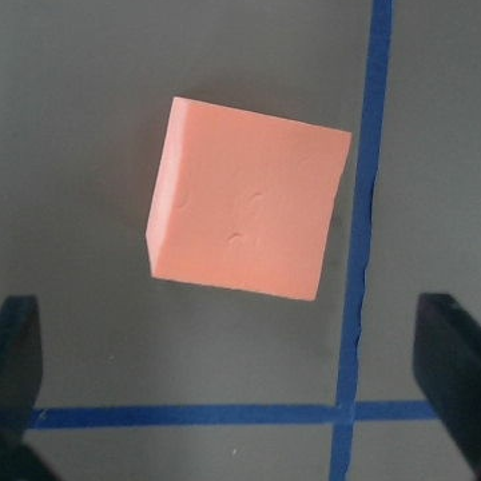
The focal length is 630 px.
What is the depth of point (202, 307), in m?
0.281
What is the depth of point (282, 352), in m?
0.287
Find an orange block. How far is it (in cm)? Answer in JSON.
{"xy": [247, 179], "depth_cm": 21.4}
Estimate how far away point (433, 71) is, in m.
0.276
